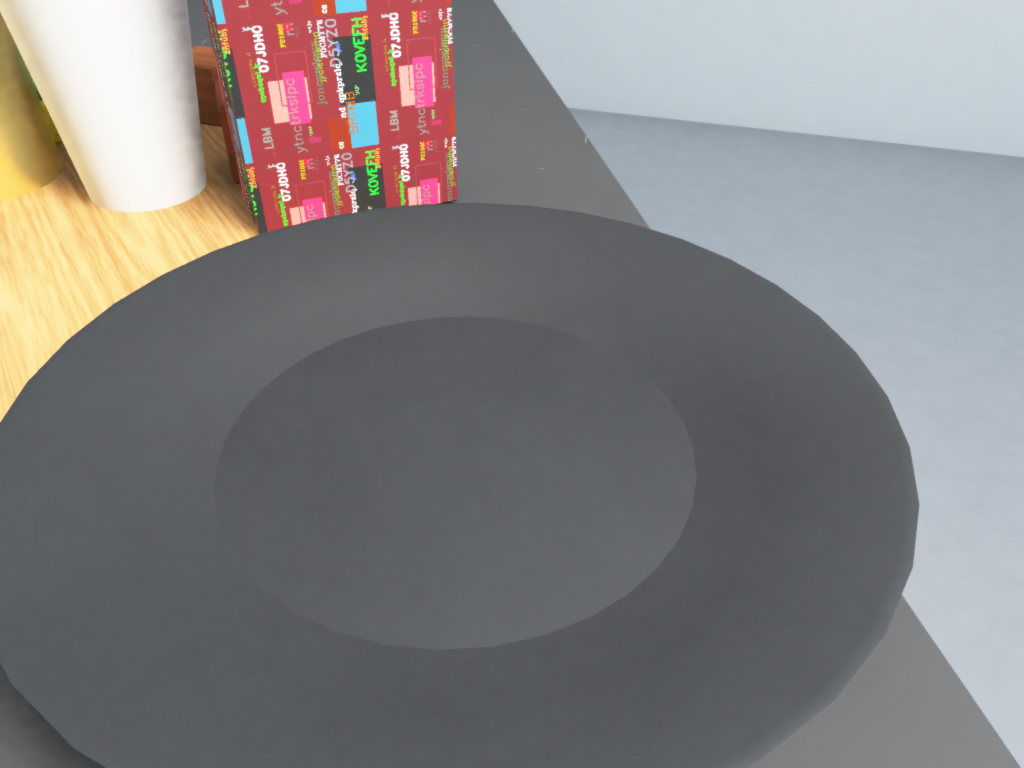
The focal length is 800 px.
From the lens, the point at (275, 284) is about 0.29 m away.
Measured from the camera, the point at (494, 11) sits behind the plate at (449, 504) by 0.46 m.
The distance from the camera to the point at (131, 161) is 0.35 m.
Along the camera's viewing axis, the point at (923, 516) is 1.45 m out.
